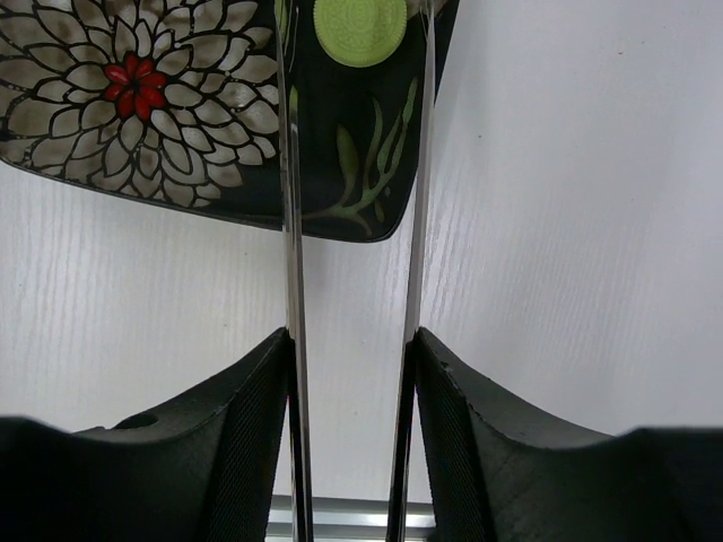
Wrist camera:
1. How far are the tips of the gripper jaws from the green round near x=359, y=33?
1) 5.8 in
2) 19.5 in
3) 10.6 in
1) 5.8 in
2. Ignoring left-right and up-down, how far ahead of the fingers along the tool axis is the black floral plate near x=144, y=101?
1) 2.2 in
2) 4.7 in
2) 4.7 in
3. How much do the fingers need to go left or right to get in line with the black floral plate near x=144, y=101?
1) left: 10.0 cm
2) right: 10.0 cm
1) left: 10.0 cm
